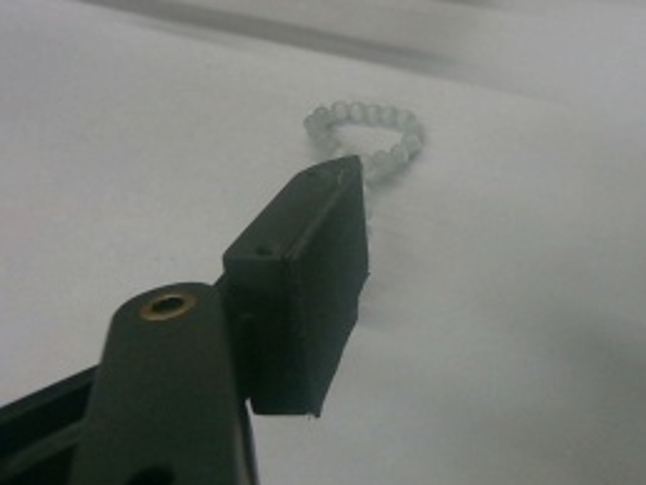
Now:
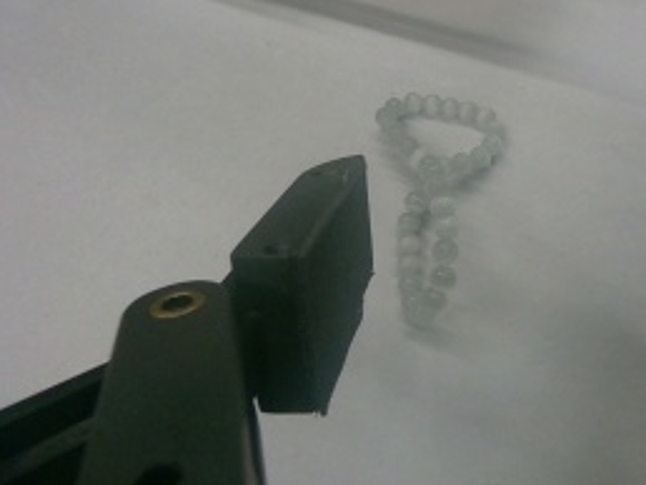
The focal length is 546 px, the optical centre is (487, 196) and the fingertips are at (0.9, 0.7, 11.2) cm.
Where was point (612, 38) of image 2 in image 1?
[523, 45]
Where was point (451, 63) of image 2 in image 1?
[375, 74]
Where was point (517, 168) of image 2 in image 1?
[436, 164]
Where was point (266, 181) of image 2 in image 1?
[205, 189]
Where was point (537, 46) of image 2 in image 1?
[454, 54]
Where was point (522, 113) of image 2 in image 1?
[440, 115]
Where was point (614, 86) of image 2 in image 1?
[526, 86]
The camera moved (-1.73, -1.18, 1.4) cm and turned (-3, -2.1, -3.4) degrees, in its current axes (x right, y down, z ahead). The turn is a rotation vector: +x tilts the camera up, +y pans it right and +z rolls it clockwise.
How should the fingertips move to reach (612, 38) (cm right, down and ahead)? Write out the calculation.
Match in image 1: (523, 45)
Lens distortion: small
Corrected for the turn = (523, 45) rotated by (3, 2.1, 3.4) degrees = (554, 16)
Disparity in x = 554 − 612 = -58 px
Pixels from centre = 554 − 487 = 67 px
Depth = (focal length × move right − pixels from centre × move ahead) / disparity = (546 × (-1.73) − 67 × 1.4) / (-58) = (-944.58 − 93.8) / (-58) = -1038.38 / (-58) = 17.9 cm
Right of the camera = (x − centre x) × depth / focal length = (612 − 487) × 17.9 / 546 = 4.1 cm
Down from the camera = (y − centre y) × depth / focal length = (38 − 196) × 17.9 / 546 = -5.2 cm
From the fingertips = (right, down, depth) − fingertips = (4.1, -5.2, 17.9) − (0.9, 0.7, 11.2) = (3.2, -5.9, 6.7) cm
If I closed now, would that point be between the fingertips? no
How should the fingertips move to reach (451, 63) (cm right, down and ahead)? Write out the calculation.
Match in image 1: (375, 74)
Lens distortion: small
Corrected for the turn = (375, 74) rotated by (3, 2.1, 3.4) degrees = (403, 39)
Disparity in x = 403 − 451 = -48 px
Pixels from centre = 403 − 487 = -84 px
Depth = (focal length × move right − pixels from centre × move ahead) / disparity = (546 × (-1.73) − (-84) × 1.4) / (-48) = (-944.58 − (-117.6)) / (-48) = -826.98 / (-48) = 17.2 cm
Right of the camera = (x − centre x) × depth / focal length = (451 − 487) × 17.2 / 546 = -1.1 cm
Down from the camera = (y − centre y) × depth / focal length = (63 − 196) × 17.2 / 546 = -4.2 cm
From the fingertips = (right, down, depth) − fingertips = (-1.1, -4.2, 17.2) − (0.9, 0.7, 11.2) = (-2.0, -4.9, 6.0) cm
If I closed now, would that point be between the fingertips? no
